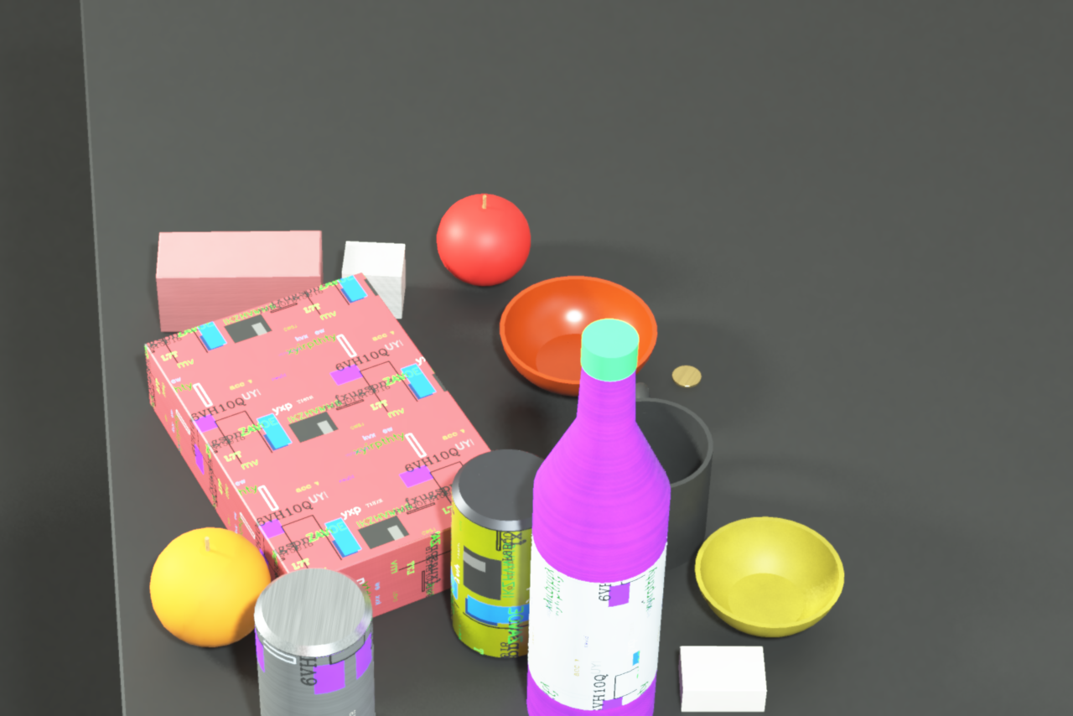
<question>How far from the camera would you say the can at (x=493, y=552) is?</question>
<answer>about 171 cm</answer>
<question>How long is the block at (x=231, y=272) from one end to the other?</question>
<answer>about 11 cm</answer>
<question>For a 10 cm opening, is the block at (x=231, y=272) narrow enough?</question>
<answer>yes</answer>
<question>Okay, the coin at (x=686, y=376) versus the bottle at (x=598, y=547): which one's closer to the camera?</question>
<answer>the bottle</answer>
